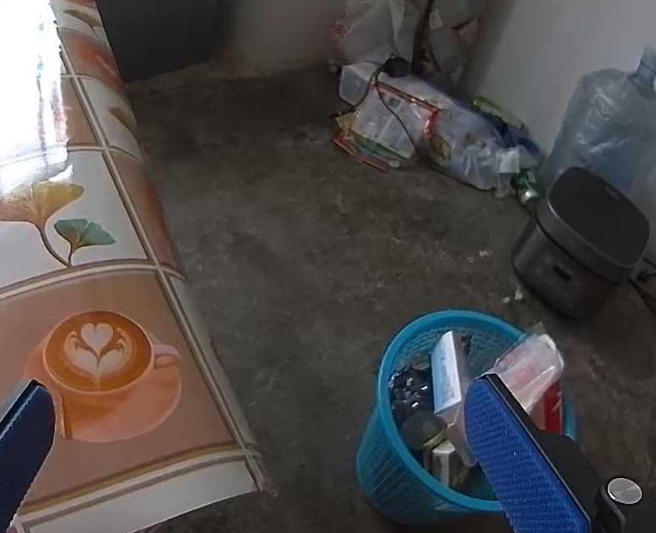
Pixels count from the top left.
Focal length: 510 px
Q1. Along the viewing direction, how far away is point [142, 312] in metres? Digits only.
A1. 0.200

Q2. Let me know the depth of point [320, 436]. Measure in metres. Digits only.
A2. 0.702

Q3. Which is the far one, point [378, 202] or point [297, 25]?
A3. point [297, 25]

Q4. What's the distance from my viewpoint to point [227, 139] in metres? Digits only.
A4. 1.144

